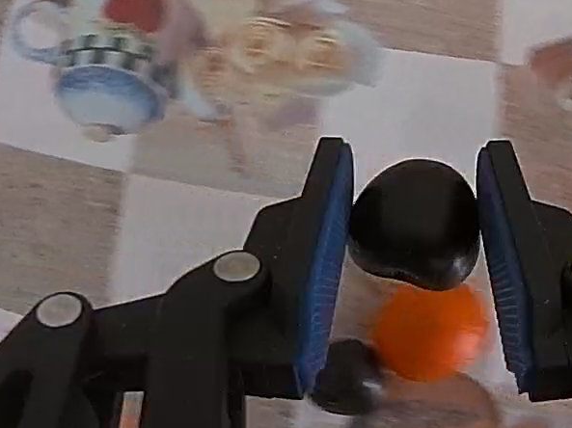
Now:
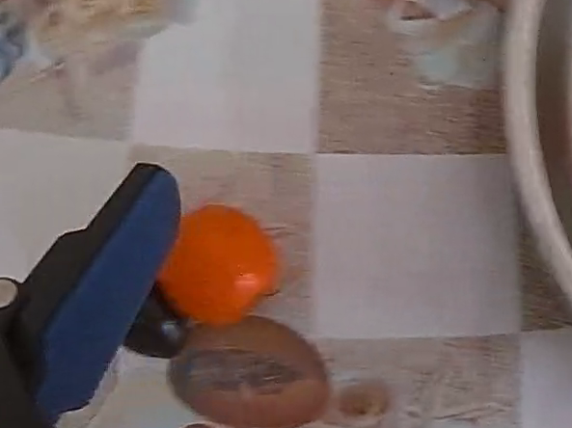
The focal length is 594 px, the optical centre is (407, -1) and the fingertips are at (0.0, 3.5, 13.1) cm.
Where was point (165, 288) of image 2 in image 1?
[374, 345]
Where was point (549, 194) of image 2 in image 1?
out of view
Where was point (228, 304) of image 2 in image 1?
[436, 358]
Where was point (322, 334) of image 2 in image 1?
[497, 381]
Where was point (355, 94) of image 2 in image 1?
[529, 165]
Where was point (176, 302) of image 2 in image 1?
[382, 357]
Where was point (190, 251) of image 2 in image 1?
[404, 306]
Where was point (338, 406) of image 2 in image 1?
out of view
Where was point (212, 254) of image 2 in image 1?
[429, 310]
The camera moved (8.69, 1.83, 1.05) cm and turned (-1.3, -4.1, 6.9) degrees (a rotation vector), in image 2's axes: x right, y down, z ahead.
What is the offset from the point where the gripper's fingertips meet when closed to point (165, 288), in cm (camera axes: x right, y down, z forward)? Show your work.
In image 1: (374, 345)
Lens distortion: too large to triangulate
Depth by eye ≈ 14.9 cm
Right of the camera ≈ -7.1 cm
Down from the camera ≈ 8.5 cm
Offset = (right, down, depth) - fingertips = (-7.1, 8.5, 14.9) - (0.0, 3.5, 13.1) = (-7.1, 5.0, 1.8) cm
Between the fingers? no
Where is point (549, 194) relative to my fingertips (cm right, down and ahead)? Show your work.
In image 1: out of view, so can't triangulate
Depth by eye ≈ 15.9 cm
Right of the camera ≈ 4.0 cm
Down from the camera ≈ 5.5 cm
Offset = (right, down, depth) - fingertips = (4.0, 5.5, 15.9) - (0.0, 3.5, 13.1) = (4.0, 2.0, 2.8) cm
Between the fingers? no
